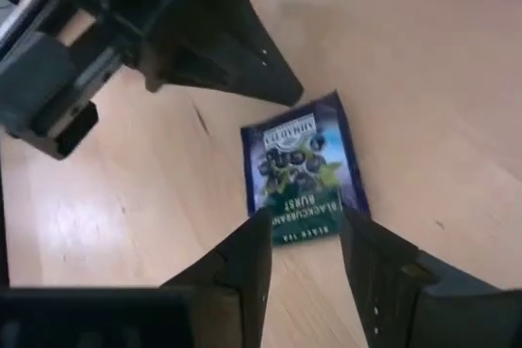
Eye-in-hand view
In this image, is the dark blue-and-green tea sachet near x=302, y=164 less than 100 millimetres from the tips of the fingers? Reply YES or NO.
YES
